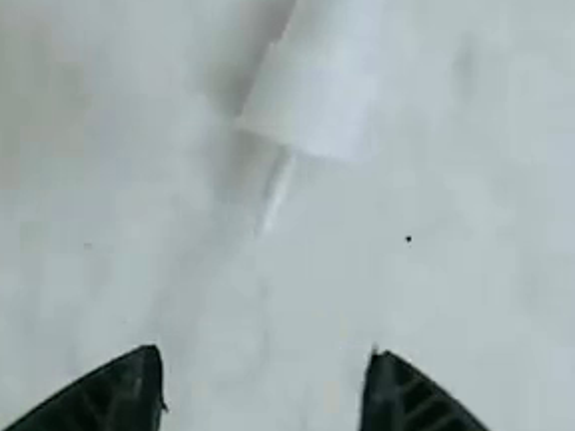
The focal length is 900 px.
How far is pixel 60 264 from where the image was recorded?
19.8cm

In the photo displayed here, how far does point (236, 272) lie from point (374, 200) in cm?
3.5

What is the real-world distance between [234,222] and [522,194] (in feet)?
0.209

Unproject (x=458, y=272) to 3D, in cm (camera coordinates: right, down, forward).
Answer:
(3.8, 1.3, 20.5)

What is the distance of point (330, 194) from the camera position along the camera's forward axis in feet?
0.657

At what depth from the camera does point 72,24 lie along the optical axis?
0.191m

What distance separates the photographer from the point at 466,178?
0.202 m

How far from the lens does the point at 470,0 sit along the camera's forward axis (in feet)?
0.642

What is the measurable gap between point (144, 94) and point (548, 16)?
0.284 feet

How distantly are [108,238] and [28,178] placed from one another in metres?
0.022

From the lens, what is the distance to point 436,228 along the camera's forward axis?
203 mm

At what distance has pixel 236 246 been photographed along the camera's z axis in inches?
7.91

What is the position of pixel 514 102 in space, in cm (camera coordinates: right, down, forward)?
(4.9, -2.4, 20.0)

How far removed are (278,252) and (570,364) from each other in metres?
0.073

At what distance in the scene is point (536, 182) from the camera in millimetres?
203

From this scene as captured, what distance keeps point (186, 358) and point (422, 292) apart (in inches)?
2.19

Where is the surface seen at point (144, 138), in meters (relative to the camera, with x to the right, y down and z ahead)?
(-0.031, -0.017, 0.196)

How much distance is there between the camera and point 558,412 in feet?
0.697
